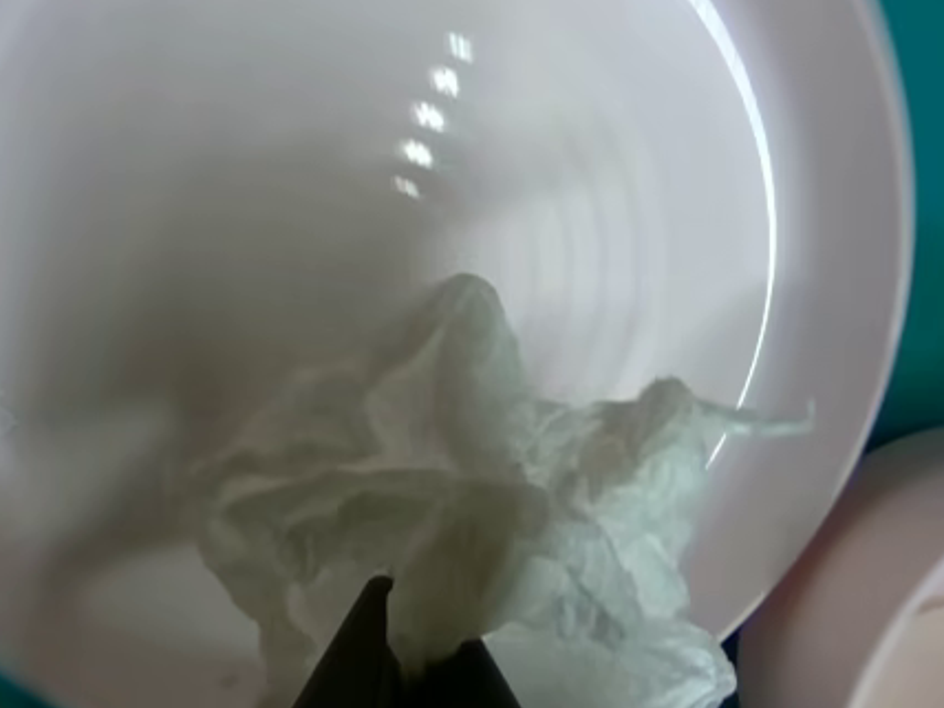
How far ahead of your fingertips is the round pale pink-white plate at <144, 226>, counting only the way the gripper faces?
Roughly 5.2 cm.

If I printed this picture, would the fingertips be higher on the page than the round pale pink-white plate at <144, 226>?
No.

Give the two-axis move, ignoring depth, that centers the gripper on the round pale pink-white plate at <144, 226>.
4.6 cm to the left, 3.8 cm up.

